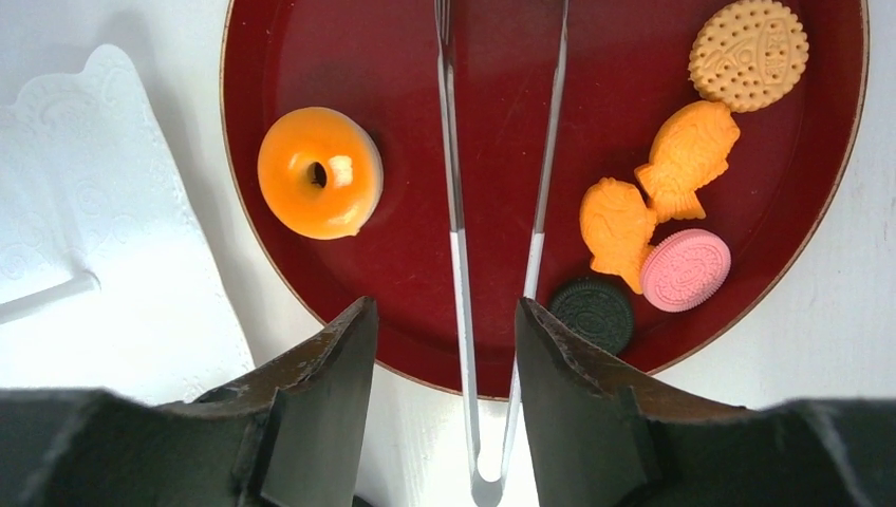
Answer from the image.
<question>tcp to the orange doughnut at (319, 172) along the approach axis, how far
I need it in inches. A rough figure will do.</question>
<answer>4 in</answer>
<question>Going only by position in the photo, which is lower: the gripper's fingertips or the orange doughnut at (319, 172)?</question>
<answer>the gripper's fingertips</answer>
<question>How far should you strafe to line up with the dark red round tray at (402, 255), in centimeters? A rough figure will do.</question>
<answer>left: 3 cm</answer>
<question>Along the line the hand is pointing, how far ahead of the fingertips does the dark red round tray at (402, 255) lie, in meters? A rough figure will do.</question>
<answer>0.09 m</answer>
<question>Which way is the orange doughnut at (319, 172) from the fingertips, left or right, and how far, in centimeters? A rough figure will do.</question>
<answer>left: 7 cm</answer>
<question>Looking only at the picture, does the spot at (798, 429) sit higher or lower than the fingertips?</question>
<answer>lower</answer>
